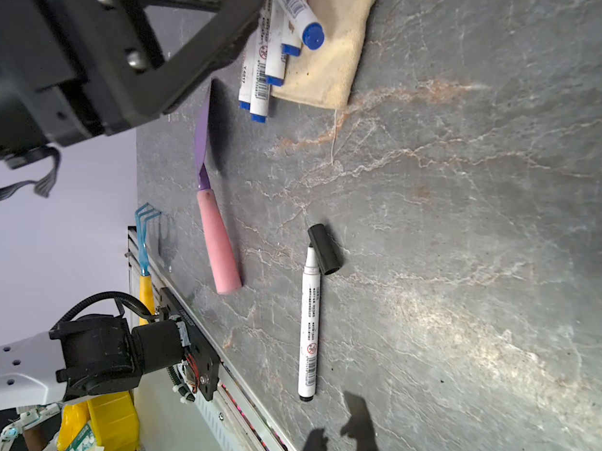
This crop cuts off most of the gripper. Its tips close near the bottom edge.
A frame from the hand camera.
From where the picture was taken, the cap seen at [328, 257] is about 230 mm away.
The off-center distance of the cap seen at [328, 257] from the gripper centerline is 5 mm to the left.
